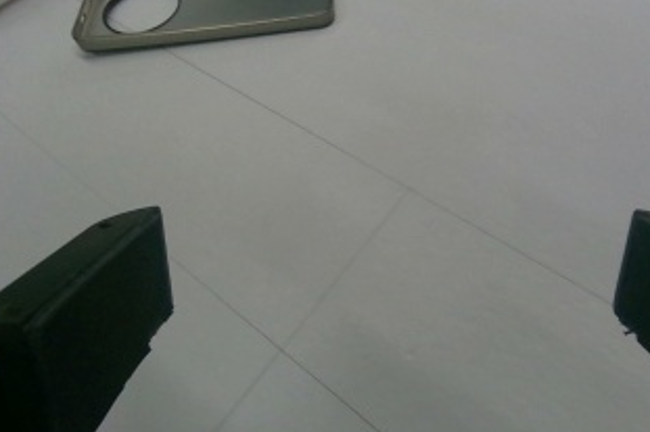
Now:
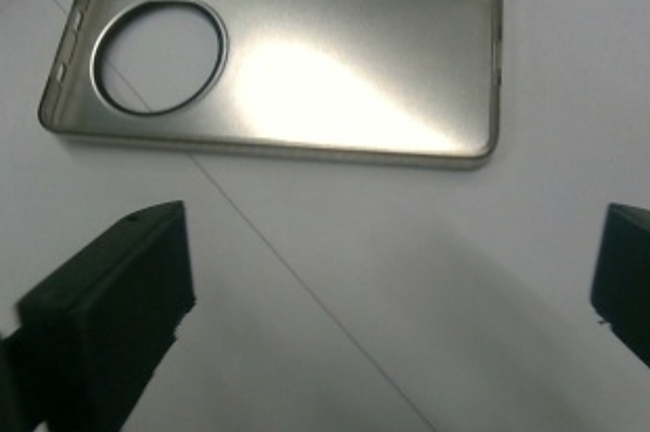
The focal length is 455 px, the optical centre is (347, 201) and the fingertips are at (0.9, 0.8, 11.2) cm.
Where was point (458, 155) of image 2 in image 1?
[312, 16]
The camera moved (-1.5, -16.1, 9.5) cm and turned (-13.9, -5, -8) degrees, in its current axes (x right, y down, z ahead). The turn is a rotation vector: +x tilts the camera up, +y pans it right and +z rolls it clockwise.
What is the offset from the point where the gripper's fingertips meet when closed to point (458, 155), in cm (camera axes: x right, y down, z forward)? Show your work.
In image 1: (312, 16)
Lens distortion: small
Without the rotation = (312, 16) rotated by (13.9, 5, 8) degrees = (388, -130)
Parallax in y = -130 - 155 = -285 px
Pixels from centre = -130 - 201 = -331 px
Depth = (focal length * move down - pixels from centre * move ahead) / parallax = (455 * (-16.1) - (-331) * 9.5) / (-285) = (-7325.5 - (-3144.5)) / (-285) = -4181 / (-285) = 14.7 cm
Right of the camera = (x - centre x) * depth / focal length = (458 - 347) * 14.7 / 455 = 3.6 cm
Down from the camera = (y - centre y) * depth / focal length = (155 - 201) * 14.7 / 455 = -1.5 cm
From the fingertips = (right, down, depth) - fingertips = (3.6, -1.5, 14.7) - (0.9, 0.8, 11.2) = (2.7, -2.3, 3.5) cm
Is that point where the fingertips would close? no
